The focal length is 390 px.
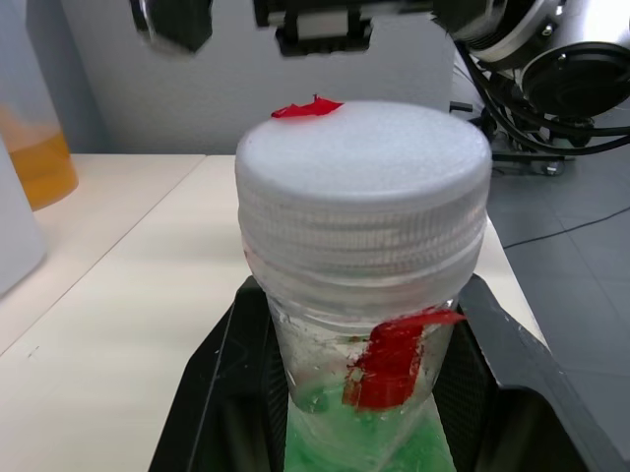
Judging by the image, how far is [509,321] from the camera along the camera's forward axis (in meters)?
0.06

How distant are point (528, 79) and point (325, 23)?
0.579 ft

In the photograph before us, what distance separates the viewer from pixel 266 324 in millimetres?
66

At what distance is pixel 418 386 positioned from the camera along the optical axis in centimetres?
6.6

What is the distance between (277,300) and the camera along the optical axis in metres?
0.06

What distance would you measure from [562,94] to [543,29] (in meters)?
0.04

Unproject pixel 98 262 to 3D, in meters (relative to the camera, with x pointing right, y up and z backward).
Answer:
(-0.207, -0.028, -0.369)

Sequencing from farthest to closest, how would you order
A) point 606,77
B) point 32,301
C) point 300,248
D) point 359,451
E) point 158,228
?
point 158,228 → point 32,301 → point 606,77 → point 359,451 → point 300,248

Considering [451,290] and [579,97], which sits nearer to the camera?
[451,290]

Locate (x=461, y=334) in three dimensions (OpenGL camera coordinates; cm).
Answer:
(2.4, -1.7, -6.3)

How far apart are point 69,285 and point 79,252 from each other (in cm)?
5.6

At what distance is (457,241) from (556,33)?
237 millimetres

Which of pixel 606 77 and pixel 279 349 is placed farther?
pixel 606 77

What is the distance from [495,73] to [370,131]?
24.2 centimetres

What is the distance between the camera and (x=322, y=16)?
12.7cm

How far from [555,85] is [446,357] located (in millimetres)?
234

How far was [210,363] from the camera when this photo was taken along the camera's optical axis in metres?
0.06

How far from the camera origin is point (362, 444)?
0.07m

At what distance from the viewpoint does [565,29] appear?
22.1 cm

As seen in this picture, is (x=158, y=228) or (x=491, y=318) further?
(x=158, y=228)

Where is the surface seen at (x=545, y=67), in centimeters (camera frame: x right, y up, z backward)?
(13.9, 10.0, -23.1)

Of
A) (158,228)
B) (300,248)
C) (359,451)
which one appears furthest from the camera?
(158,228)

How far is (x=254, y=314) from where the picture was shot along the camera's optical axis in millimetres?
68
